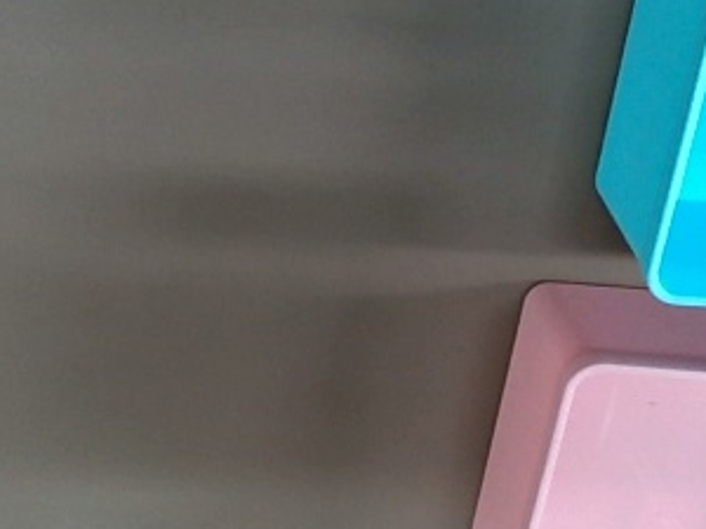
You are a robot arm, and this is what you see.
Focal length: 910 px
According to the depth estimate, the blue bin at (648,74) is 418 millimetres from the camera.
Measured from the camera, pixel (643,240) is 406 millimetres away.
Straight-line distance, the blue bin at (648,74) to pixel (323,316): 203 millimetres.
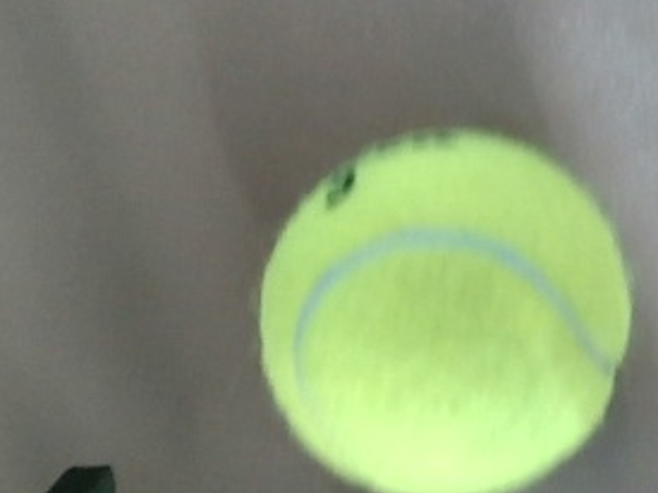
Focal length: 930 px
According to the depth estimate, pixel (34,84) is 219 millimetres from the camera.
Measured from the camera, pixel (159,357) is 226 millimetres away.
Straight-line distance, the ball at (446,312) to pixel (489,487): 34 millimetres.
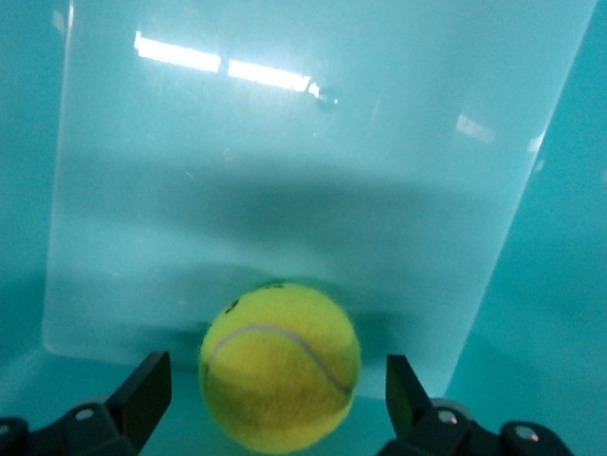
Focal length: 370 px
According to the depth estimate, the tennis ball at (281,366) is 145 millimetres from the camera.
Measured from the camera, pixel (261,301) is 157 millimetres away.
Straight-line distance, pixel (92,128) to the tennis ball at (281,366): 129 millimetres.
